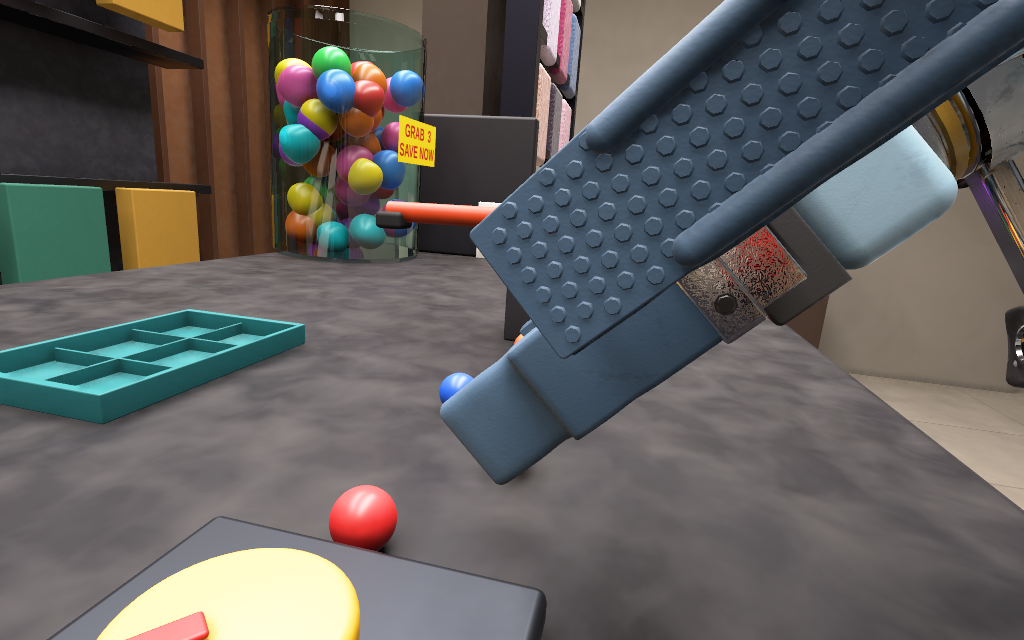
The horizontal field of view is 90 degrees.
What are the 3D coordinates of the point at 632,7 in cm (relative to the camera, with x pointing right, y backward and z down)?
(71.3, -306.2, -184.8)

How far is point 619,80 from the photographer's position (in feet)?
10.362

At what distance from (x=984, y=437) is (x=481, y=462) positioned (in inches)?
122.07

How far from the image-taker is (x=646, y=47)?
308.8 cm

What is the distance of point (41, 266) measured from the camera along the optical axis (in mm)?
1238

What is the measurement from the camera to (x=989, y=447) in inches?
87.79

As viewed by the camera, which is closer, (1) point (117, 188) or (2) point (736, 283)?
(2) point (736, 283)

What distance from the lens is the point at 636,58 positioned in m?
3.112

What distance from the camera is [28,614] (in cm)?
16.4

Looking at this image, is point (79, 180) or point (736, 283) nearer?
point (736, 283)

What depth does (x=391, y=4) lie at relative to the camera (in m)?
3.382

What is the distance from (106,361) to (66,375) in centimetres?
2.6

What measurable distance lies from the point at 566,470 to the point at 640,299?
209mm

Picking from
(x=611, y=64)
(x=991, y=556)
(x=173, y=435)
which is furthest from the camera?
(x=611, y=64)

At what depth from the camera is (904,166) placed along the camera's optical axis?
0.379 ft

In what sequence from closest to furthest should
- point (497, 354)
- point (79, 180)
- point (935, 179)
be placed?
point (935, 179), point (497, 354), point (79, 180)

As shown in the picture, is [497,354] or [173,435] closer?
[173,435]

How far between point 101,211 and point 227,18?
5.560ft

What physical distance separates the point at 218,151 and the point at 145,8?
127.7 cm

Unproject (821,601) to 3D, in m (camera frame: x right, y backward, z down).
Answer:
(0.115, -0.193, 0.105)

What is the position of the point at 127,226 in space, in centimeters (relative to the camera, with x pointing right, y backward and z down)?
(-108.7, -146.4, -26.4)

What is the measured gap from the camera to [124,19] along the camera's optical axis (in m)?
1.601

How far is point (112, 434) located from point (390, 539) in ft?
0.600
